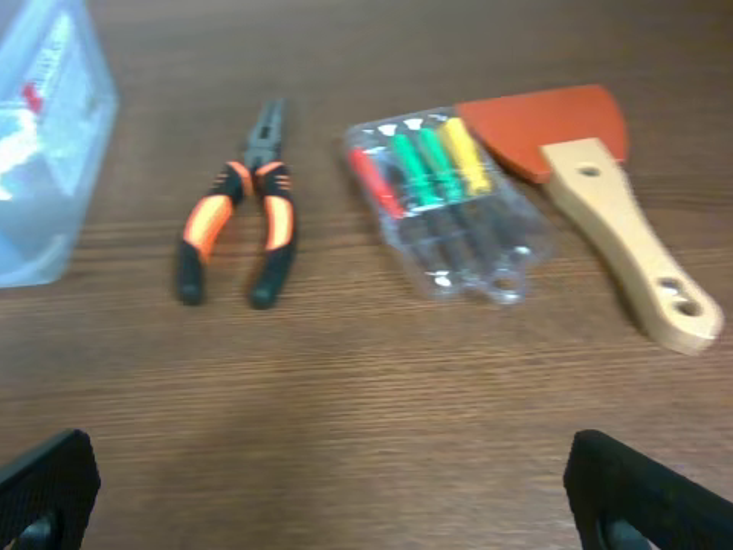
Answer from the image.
The range from the camera to the surface at <235, 477> is 194 mm.
The camera is separated from the surface at <449, 341> by 232 mm.
Measured point to point, the surface at <69, 416> and the surface at <687, 410> are 263 mm apart.
The image puts the surface at <545, 161> at a depth of 286 mm.
Seen from the camera, the surface at <474, 402> lies at a depth of 215 mm.
Of the pair the surface at <69, 416> and the surface at <629, 219>, the one farther out is the surface at <629, 219>.
From where the picture was taken, the surface at <687, 410> is about 216 mm away.
